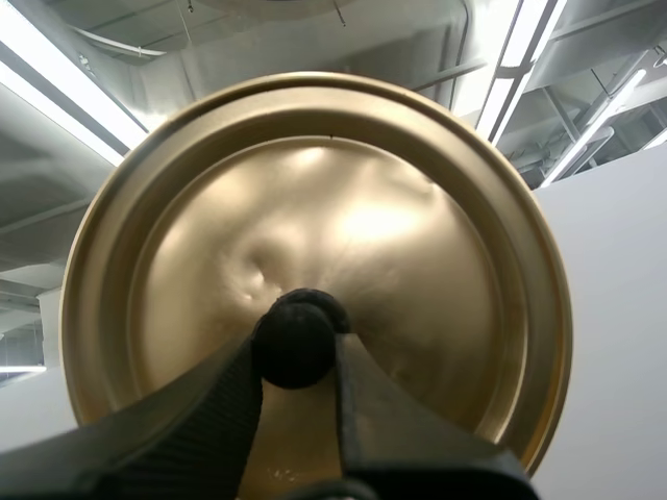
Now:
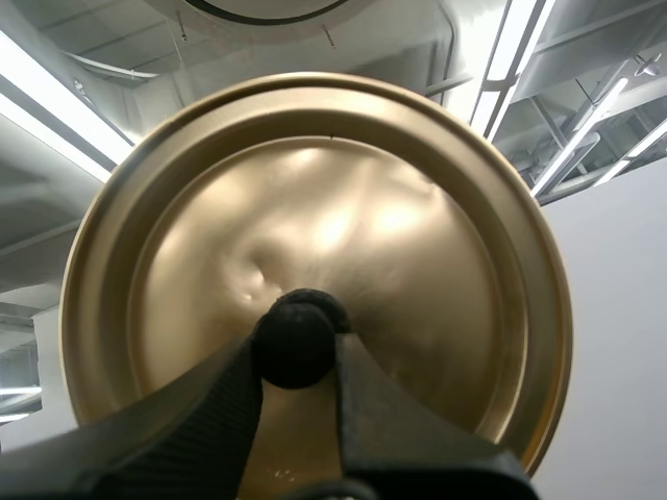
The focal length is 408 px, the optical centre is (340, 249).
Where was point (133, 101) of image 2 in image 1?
[140, 79]
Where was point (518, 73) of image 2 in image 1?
[533, 60]
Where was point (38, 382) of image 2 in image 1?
[42, 362]
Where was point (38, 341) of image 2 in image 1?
[43, 321]
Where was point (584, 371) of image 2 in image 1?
[599, 353]
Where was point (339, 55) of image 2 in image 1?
[350, 36]
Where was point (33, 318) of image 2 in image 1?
[39, 297]
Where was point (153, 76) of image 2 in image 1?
[160, 54]
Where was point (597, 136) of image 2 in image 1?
[611, 131]
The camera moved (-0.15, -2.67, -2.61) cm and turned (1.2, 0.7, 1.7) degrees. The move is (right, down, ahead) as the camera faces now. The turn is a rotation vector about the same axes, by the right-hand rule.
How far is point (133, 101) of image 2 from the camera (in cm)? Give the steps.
Same point in image 1: (140, 79)
Lens distortion: small
With the camera's turn undone = (140, 79) rotated by (-1.2, -0.7, -1.7) degrees = (131, 94)
Shift in y = 94 - 101 = -7 px, too small to triangulate
Depth by eye ~ 209.8 cm
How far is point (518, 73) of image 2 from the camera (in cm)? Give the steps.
Same point in image 1: (533, 60)
Lens distortion: small
With the camera's turn undone = (533, 60) rotated by (-1.2, -0.7, -1.7) degrees = (520, 66)
Shift in y = 66 - 73 = -7 px, too small to triangulate
Depth by eye ~ 201.1 cm
